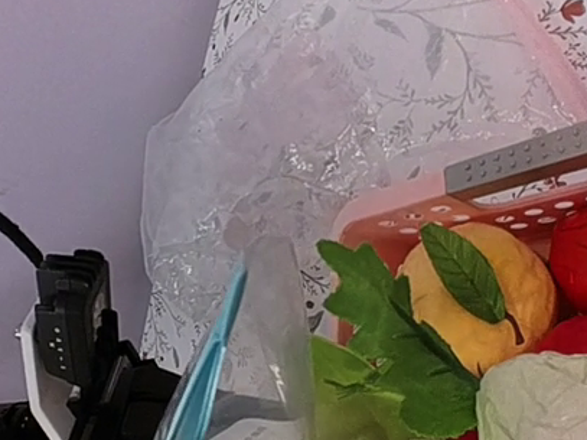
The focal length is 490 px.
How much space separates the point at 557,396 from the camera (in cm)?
9.1

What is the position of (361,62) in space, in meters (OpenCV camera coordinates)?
(0.052, -0.117, 0.354)

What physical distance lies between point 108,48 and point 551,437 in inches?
23.77

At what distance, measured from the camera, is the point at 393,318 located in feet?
0.426

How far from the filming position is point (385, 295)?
0.437ft

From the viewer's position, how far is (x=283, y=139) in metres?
0.414

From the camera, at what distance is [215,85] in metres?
0.525

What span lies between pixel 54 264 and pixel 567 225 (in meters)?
0.204

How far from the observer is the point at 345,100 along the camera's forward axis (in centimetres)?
36.3

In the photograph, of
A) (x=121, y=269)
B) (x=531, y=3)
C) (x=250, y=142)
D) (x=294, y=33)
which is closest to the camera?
(x=531, y=3)

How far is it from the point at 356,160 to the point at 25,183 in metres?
0.397

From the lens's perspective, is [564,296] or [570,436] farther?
[564,296]

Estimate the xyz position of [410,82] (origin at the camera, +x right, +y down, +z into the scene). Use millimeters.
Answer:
(79, -90, 314)

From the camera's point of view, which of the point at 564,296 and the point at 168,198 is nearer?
the point at 564,296

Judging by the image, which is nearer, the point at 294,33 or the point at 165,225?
the point at 165,225

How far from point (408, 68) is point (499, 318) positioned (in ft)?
0.657

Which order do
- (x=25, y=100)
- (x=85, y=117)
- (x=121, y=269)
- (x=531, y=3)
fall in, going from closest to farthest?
(x=531, y=3), (x=25, y=100), (x=85, y=117), (x=121, y=269)

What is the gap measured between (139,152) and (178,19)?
18.6 centimetres

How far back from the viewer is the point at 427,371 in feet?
0.404

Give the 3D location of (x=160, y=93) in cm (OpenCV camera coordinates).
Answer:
(-16.9, -16.5, 60.5)

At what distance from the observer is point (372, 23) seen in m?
0.351

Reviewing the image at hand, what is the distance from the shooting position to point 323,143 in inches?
14.67

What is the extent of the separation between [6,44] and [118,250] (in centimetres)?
29.5
